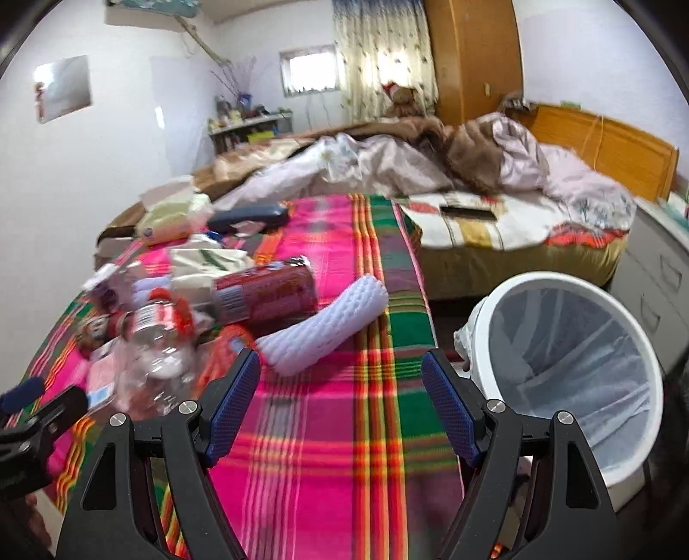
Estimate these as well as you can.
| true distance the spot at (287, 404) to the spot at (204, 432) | 4.6 inches |
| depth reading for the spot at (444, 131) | 29.6 inches |
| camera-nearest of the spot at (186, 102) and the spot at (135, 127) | the spot at (135, 127) |
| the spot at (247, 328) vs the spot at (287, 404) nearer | the spot at (287, 404) |
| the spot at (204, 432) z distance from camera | 2.5 inches |
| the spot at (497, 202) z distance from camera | 27.4 inches |
